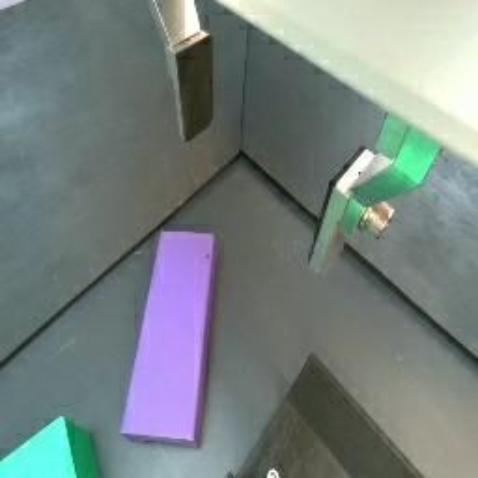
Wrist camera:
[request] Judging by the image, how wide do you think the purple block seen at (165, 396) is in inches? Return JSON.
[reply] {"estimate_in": 2.3}
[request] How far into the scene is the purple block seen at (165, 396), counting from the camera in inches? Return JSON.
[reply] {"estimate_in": 9.3}
